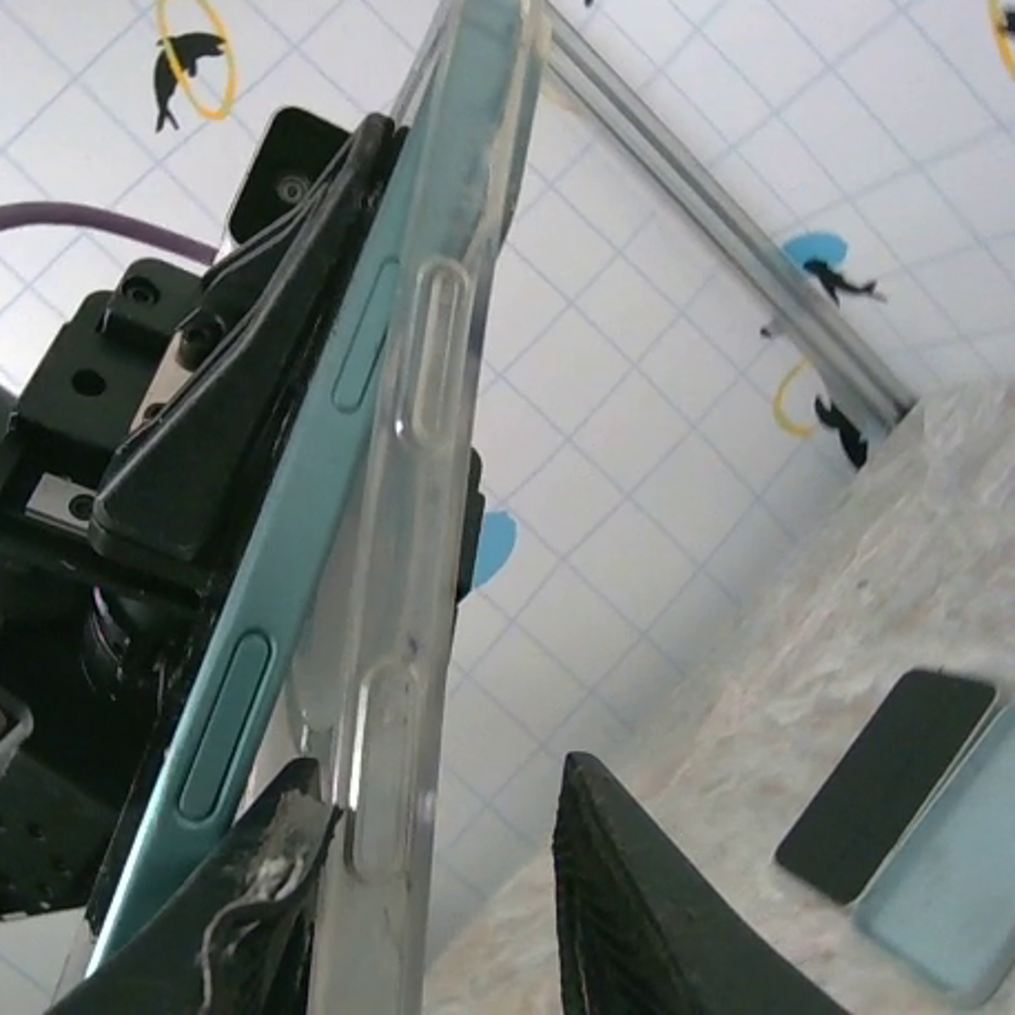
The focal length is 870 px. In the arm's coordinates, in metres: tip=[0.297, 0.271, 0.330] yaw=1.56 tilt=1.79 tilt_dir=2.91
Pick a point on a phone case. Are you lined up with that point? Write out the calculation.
Phone case: at (426, 462)
Where the gripper would land if lowered vertically: (441, 801)
Error right in the image ≈ 0.025 m
Error up in the image ≈ 0.011 m
Image right, in the arm's axes = (cos(yaw), sin(yaw)) = (cos(1.56), sin(1.56)) = (0.011, 1.000)
Image up, in the arm's axes = (-sin(yaw), cos(yaw)) = (-1.000, 0.011)
Move = error right * image right + error up * image up = 0.025 * (0.011, 1.000) + 0.011 * (-1.000, 0.011) = (-0.011, 0.025) m
Target = tip + move = (0.297, 0.271) + (-0.011, 0.025) = (0.286, 0.296) m
Length of the move = sqrt((-0.011)^2 + 0.025^2) = 0.027 m
Lined up (within 0.02 m)? 0.027 >= 0.02, so no
